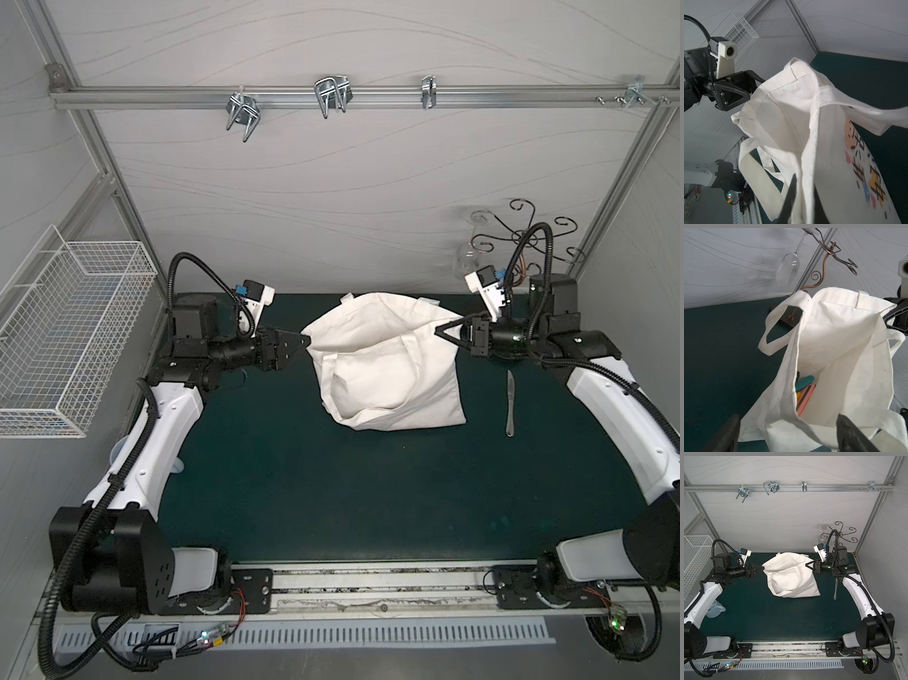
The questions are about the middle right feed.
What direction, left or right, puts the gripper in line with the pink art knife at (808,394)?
Right, that's it.
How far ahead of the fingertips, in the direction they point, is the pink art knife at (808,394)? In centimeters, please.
20.4 cm more.
